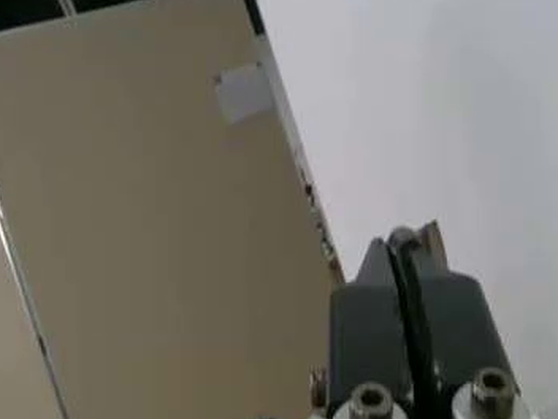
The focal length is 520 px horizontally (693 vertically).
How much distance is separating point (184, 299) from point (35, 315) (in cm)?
59.1

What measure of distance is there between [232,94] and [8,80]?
0.942 m

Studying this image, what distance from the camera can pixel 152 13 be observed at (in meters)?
2.546

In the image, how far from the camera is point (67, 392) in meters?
2.187

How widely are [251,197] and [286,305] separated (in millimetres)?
419

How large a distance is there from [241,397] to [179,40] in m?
1.297

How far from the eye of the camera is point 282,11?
879 mm

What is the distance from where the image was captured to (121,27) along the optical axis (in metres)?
2.514

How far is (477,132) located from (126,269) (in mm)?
2047

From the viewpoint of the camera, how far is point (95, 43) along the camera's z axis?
247.3 cm

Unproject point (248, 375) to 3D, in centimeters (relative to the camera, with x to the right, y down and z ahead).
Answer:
(-13.5, 56.5, 233.2)

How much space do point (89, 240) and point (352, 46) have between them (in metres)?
1.886

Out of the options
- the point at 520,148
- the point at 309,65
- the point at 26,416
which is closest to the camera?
the point at 520,148

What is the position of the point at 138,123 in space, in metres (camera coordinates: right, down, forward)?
(-0.623, -0.288, 2.443)

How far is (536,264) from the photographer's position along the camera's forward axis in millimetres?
418

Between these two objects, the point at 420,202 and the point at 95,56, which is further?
the point at 95,56

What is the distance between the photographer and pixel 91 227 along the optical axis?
2.308 meters

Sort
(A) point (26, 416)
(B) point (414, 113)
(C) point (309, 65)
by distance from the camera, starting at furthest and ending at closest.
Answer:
1. (A) point (26, 416)
2. (C) point (309, 65)
3. (B) point (414, 113)

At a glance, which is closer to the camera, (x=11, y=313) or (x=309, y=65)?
(x=309, y=65)

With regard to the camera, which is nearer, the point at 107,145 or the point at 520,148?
the point at 520,148

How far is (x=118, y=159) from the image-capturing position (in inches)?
94.00

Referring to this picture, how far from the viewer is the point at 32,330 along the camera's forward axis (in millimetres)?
2202

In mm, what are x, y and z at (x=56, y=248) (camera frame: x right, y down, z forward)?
(-920, 127, 2263)
